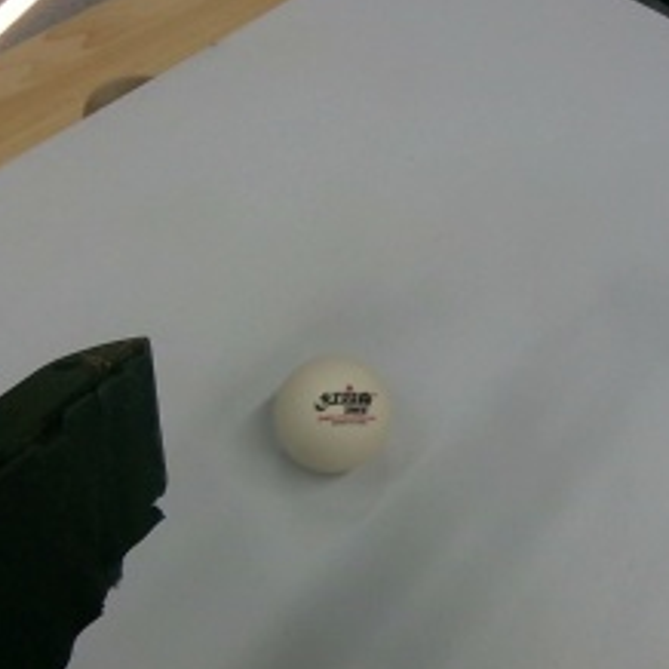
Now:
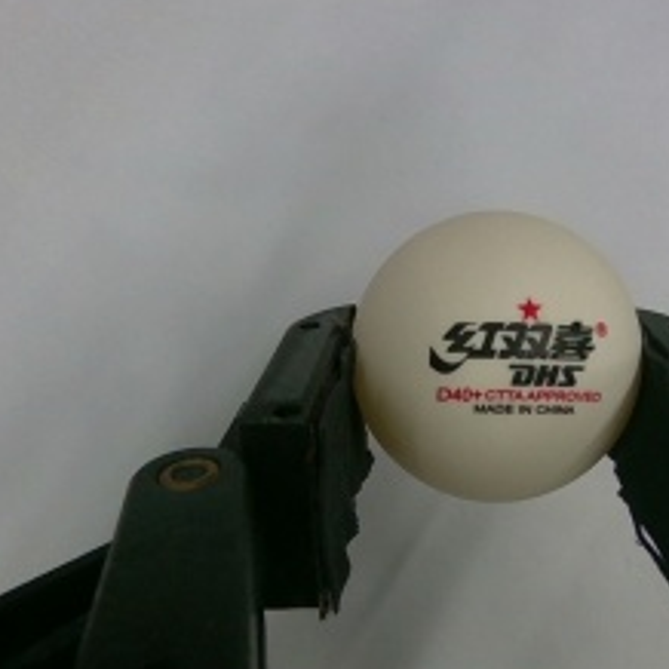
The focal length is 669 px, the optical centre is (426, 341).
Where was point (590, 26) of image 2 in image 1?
[567, 405]
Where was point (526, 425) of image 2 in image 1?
moved
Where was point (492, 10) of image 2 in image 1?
[498, 382]
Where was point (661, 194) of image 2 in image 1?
[604, 542]
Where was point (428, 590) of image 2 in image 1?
out of view
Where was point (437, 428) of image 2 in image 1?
moved
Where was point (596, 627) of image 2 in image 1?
out of view
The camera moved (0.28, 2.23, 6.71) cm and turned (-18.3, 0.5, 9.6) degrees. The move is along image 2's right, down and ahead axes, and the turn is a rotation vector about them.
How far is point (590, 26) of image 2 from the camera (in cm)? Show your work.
Same point in image 1: (567, 405)
Lens distortion: small
Corrected for the turn = (567, 405) rotated by (18.3, -0.5, -9.6) degrees = (555, 165)
Disparity in y = 165 - 26 = 139 px
Pixels from centre = 165 - 341 = -176 px
Depth = (focal length * move down - pixels from centre * move ahead) / disparity = (669 * 2.23 - (-176) * 6.71) / 139 = (1491.87 - (-1180.96)) / 139 = 2672.83 / 139 = 19.2 cm
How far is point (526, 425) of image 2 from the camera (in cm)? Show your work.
Same point in image 1: it moved, so can't triangulate
Estimated depth ≈ 7.2 cm
